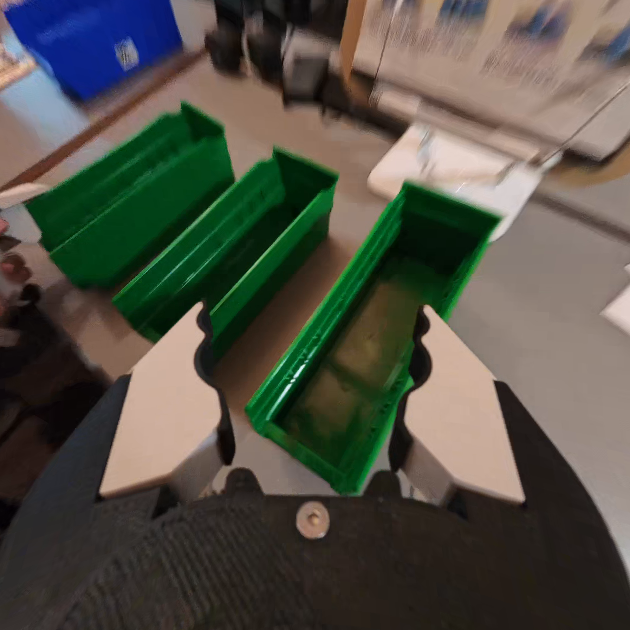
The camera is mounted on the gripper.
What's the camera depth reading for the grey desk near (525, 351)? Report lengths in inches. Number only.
13.7
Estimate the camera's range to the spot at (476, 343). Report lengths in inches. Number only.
14.0
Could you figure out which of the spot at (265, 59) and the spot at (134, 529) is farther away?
spot at (265, 59)
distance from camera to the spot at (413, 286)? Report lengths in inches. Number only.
15.1
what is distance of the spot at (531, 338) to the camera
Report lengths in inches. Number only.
13.9
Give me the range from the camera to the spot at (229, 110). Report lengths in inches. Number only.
23.0
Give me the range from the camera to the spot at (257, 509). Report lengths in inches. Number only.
2.0
